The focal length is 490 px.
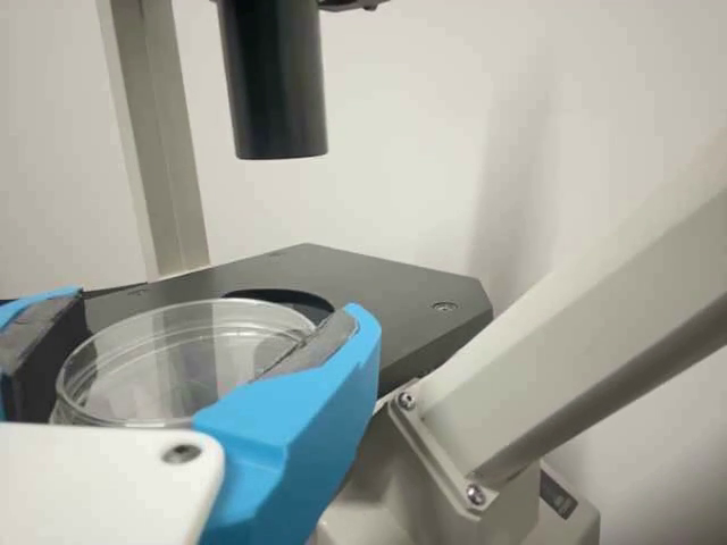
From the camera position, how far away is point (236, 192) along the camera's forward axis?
0.621 metres

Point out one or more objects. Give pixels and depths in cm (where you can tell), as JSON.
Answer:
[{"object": "dark condenser tube", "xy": [273, 78], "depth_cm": 22.0}, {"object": "petri dish", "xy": [170, 365]}, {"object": "stage", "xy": [387, 295], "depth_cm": 26.7}]

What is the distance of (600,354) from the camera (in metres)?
0.137

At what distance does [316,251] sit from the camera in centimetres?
36.0

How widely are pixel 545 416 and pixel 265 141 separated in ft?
0.539

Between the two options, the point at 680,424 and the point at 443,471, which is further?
the point at 680,424

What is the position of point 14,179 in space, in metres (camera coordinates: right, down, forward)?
(-0.604, -0.158, 0.864)

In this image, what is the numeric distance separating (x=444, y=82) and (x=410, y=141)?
0.055 m

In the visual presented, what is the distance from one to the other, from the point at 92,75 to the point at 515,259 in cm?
81.2

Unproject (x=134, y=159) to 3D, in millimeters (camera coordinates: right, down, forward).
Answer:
(-152, -74, 330)

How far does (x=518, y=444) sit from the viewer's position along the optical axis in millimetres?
162

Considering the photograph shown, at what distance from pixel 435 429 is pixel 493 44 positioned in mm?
288

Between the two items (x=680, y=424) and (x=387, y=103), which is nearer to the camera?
(x=680, y=424)

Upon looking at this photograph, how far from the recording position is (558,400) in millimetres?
148

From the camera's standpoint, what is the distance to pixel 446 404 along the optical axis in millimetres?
176

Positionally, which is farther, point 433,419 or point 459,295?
point 459,295

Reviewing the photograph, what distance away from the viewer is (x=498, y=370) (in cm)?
15.9

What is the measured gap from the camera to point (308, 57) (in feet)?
0.733
